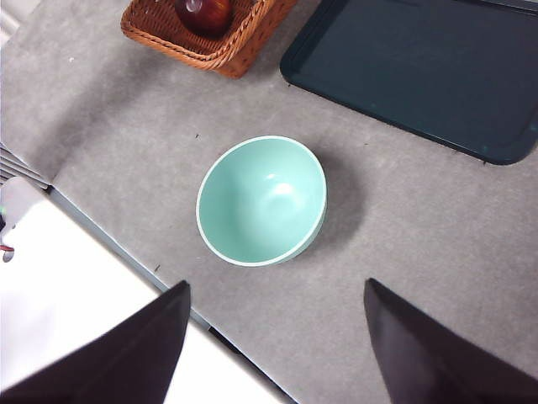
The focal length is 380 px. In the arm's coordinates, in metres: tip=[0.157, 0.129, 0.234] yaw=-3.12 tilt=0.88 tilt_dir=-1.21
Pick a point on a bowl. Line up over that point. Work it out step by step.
Bowl: at (261, 199)
Spot straight below the gripper: (374, 346)
Offset right in the picture ≈ -0.095 m
Offset up in the picture ≈ 0.138 m
Picture right, in the arm's axes = (cos(yaw), sin(yaw)) = (cos(-3.12), sin(-3.12)) = (-1.000, -0.022)
Picture up, in the arm's axes = (-sin(yaw), cos(yaw)) = (0.022, -1.000)
Move = offset right * picture right + offset up * picture up = -0.095 * (-1.000, -0.022) + 0.138 * (0.022, -1.000) = (0.098, -0.136) m
New position = tip + move = (0.157, 0.129) + (0.098, -0.136) = (0.255, -0.007) m
Length of the move = sqrt(0.098^2 + (-0.136)^2) = 0.168 m
Lined up already (within 0.02 m)? 0.168 >= 0.02, so no
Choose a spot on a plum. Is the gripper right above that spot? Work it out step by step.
Plum: at (205, 14)
Spot straight below the gripper: (374, 346)
Offset right in the picture ≈ -0.144 m
Offset up in the picture ≈ 0.356 m
Picture right, in the arm's axes = (cos(yaw), sin(yaw)) = (cos(-3.12), sin(-3.12)) = (-1.000, -0.022)
Picture up, in the arm's axes = (-sin(yaw), cos(yaw)) = (0.022, -1.000)
Move = offset right * picture right + offset up * picture up = -0.144 * (-1.000, -0.022) + 0.356 * (0.022, -1.000) = (0.152, -0.353) m
New position = tip + move = (0.157, 0.129) + (0.152, -0.353) = (0.309, -0.224) m
Length of the move = sqrt(0.152^2 + (-0.353)^2) = 0.384 m
Lined up (within 0.02 m)? 0.384 >= 0.02, so no
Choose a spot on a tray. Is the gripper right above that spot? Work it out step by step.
Tray: at (411, 67)
Spot straight below the gripper: (374, 346)
Offset right in the picture ≈ 0.065 m
Offset up in the picture ≈ 0.258 m
Picture right, in the arm's axes = (cos(yaw), sin(yaw)) = (cos(-3.12), sin(-3.12)) = (-1.000, -0.022)
Picture up, in the arm's axes = (-sin(yaw), cos(yaw)) = (0.022, -1.000)
Move = offset right * picture right + offset up * picture up = 0.065 * (-1.000, -0.022) + 0.258 * (0.022, -1.000) = (-0.059, -0.259) m
New position = tip + move = (0.157, 0.129) + (-0.059, -0.259) = (0.098, -0.130) m
Length of the move = sqrt((-0.059)^2 + (-0.259)^2) = 0.266 m
Lined up (within 0.02 m)? 0.266 >= 0.02, so no
